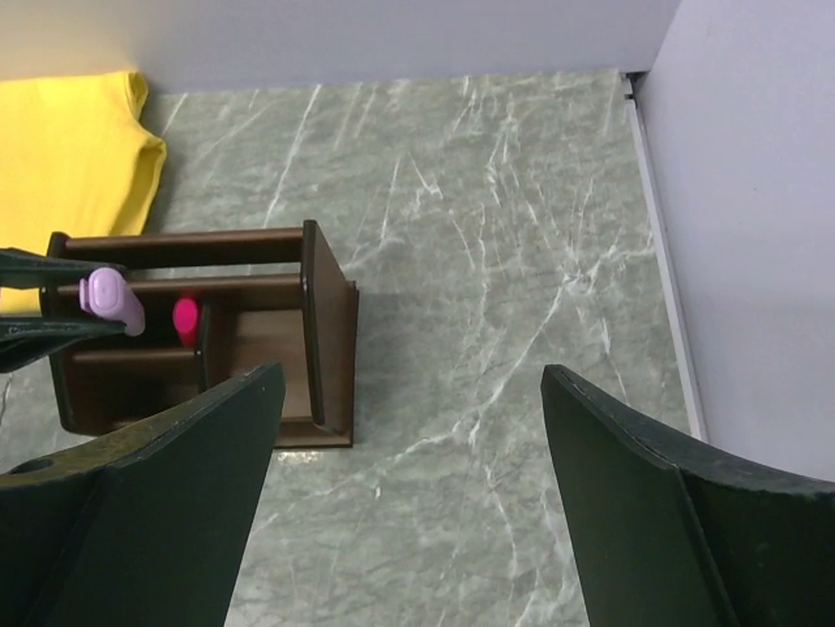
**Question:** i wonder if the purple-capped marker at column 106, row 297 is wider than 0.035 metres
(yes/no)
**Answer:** No.

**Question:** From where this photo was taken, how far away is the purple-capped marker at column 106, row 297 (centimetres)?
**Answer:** Approximately 24.3 centimetres.

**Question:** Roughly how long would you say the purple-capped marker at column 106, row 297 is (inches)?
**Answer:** Approximately 1.4 inches.

